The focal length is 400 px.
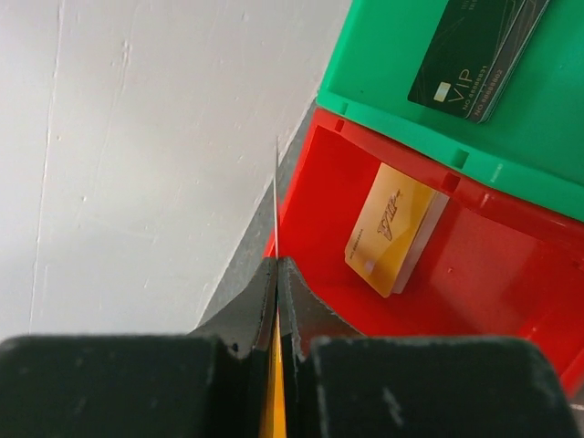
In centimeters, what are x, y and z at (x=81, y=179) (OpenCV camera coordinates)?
(-21.9, -4.1, 40.3)

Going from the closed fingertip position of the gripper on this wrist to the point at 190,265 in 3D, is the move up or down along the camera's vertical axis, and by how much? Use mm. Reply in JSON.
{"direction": "down", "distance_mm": 46}

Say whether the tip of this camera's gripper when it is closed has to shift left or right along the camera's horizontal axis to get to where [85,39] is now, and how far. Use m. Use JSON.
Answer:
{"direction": "left", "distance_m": 0.165}

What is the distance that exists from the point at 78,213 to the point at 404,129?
0.383 meters

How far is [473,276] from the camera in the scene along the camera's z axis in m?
0.228

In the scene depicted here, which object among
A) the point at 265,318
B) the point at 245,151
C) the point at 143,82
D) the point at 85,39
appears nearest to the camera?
the point at 265,318

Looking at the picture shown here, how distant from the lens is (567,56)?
0.200m

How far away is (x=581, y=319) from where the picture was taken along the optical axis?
0.146 m

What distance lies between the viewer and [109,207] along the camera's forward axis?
43.7cm

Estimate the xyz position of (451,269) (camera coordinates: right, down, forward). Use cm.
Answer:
(9.7, 3.1, 24.1)

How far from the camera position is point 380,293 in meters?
0.269

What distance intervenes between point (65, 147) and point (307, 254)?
0.263 meters

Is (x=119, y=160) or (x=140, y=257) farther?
(x=140, y=257)

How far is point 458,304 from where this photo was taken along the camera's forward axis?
0.768 ft

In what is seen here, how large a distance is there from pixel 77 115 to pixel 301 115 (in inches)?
8.67

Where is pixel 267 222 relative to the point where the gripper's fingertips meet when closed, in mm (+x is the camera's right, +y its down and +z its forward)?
(-24, -14, 317)

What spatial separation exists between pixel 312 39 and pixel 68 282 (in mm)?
414

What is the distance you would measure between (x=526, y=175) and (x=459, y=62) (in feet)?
0.417

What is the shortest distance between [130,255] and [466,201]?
17.45 inches

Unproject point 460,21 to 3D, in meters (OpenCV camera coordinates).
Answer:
(0.101, -0.119, 0.239)

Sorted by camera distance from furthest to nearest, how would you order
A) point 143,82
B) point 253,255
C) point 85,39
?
point 253,255 > point 143,82 > point 85,39

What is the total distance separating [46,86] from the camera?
0.332 meters

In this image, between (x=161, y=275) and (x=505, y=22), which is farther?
(x=161, y=275)

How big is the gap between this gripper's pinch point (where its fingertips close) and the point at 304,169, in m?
0.125

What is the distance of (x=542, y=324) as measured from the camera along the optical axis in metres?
0.153

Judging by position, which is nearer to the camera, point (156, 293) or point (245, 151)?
point (245, 151)

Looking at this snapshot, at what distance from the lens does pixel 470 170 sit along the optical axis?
0.148 meters
